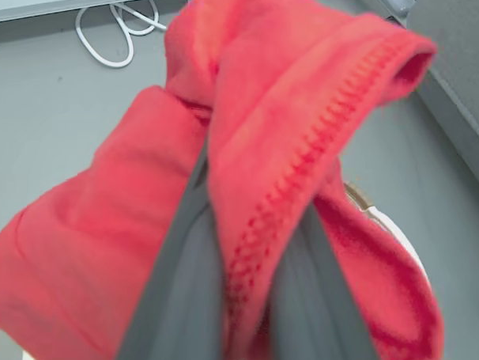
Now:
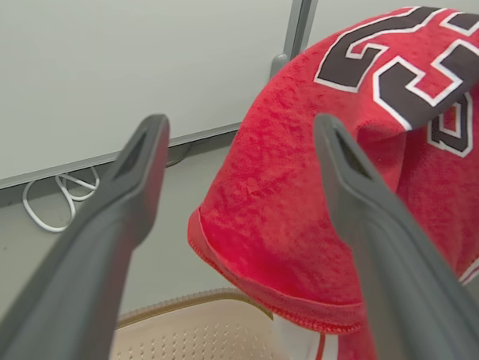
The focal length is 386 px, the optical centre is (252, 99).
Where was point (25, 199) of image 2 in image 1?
[78, 27]
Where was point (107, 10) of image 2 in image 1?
out of view
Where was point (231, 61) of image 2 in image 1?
out of view
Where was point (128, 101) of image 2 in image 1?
out of view
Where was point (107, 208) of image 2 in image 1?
on the gripper
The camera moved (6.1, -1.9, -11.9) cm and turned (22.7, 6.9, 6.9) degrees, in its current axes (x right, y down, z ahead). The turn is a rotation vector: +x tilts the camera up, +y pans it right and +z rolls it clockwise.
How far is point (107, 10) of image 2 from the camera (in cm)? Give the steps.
Match in image 1: out of view, so can't triangulate
Estimated depth ≈ 60.1 cm
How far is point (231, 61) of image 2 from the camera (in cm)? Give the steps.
Match in image 1: out of view, so can't triangulate
Estimated depth ≈ 78.0 cm
